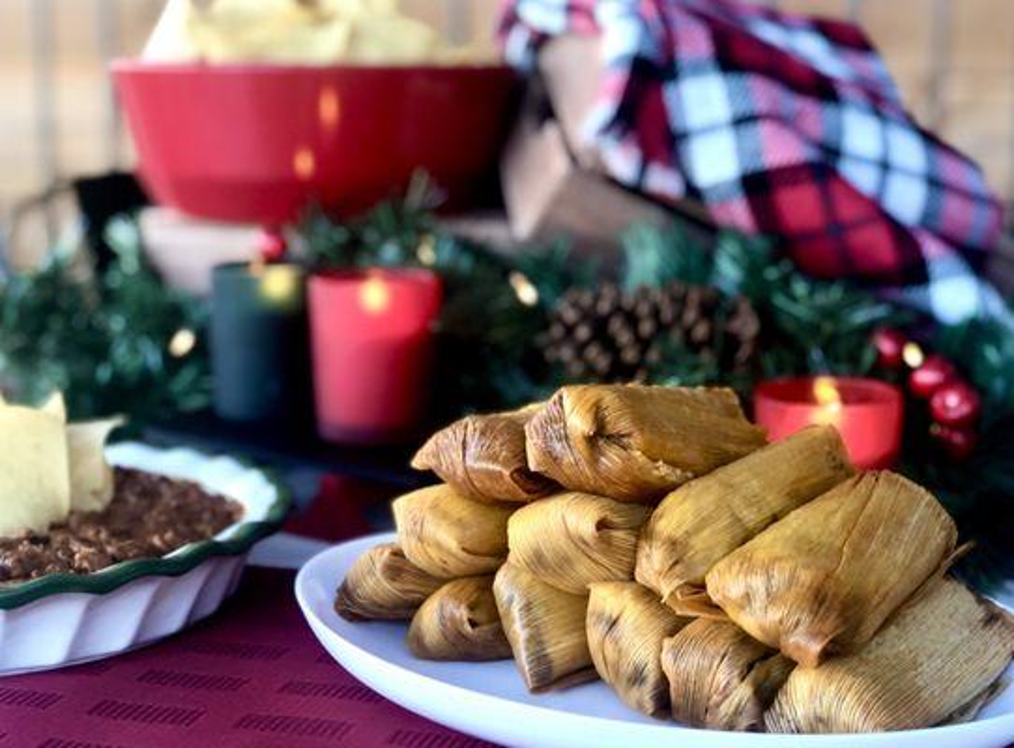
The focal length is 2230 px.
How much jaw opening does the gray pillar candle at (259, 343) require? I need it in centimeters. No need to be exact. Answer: 6 cm
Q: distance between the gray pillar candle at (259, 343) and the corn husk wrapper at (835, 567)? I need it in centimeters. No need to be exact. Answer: 54 cm
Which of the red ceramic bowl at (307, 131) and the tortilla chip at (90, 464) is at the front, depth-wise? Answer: The tortilla chip
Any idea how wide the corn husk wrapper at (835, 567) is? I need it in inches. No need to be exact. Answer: 2 in
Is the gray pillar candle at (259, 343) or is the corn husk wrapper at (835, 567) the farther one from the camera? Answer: The gray pillar candle
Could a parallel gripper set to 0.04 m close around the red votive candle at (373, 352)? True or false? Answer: False
